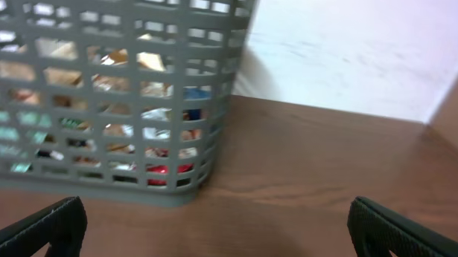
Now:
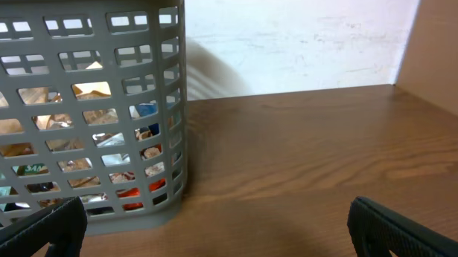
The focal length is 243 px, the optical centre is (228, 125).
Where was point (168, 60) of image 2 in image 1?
[233, 50]
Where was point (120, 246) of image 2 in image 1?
[133, 218]
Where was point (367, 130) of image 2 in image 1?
[392, 163]
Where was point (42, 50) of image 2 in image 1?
[122, 12]
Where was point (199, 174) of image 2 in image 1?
[219, 167]
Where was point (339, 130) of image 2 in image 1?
[363, 156]
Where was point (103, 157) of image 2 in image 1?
[145, 128]
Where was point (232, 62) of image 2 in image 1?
[270, 65]
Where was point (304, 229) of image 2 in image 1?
[315, 246]
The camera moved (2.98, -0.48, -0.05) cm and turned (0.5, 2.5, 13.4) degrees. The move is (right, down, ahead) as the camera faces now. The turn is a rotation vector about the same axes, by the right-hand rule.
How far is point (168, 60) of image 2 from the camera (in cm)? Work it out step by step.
In image 1: (233, 50)
Lens distortion: small
Corrected for the turn = (233, 50) rotated by (-0.5, -2.5, -13.4) degrees = (205, 54)
Disparity in x = 205 - 168 = 37 px
Pixels from centre = 205 - 228 = -23 px
Depth = (focal length · move right - pixels from centre · move ahead) / disparity = (243 · 2.98 - (-23) · (-0.05)) / 37 = (724.14 - 1.15) / 37 = 722.99 / 37 = 19.5 cm
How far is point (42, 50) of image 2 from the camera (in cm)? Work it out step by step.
In image 1: (122, 12)
Lens distortion: small
Corrected for the turn = (122, 12) rotated by (-0.5, -2.5, -13.4) degrees = (86, 41)
Disparity in x = 86 - 42 = 44 px
Pixels from centre = 86 - 228 = -142 px
Depth = (focal length · move right - pixels from centre · move ahead) / disparity = (243 · 2.98 - (-142) · (-0.05)) / 44 = (724.14 - 7.1) / 44 = 717.04 / 44 = 16.3 cm
